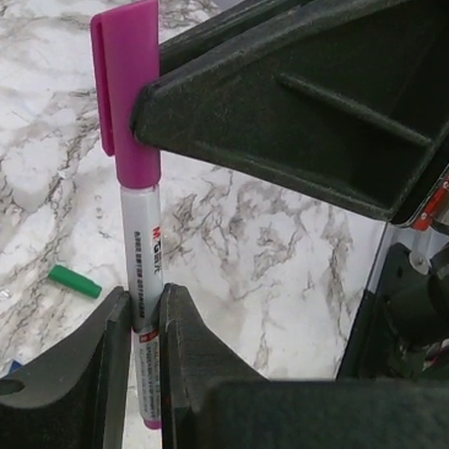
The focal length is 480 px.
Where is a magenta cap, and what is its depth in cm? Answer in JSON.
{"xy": [125, 49], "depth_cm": 9.9}
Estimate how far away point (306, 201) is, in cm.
53.7
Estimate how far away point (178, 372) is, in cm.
8.2
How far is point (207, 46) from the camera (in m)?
0.112
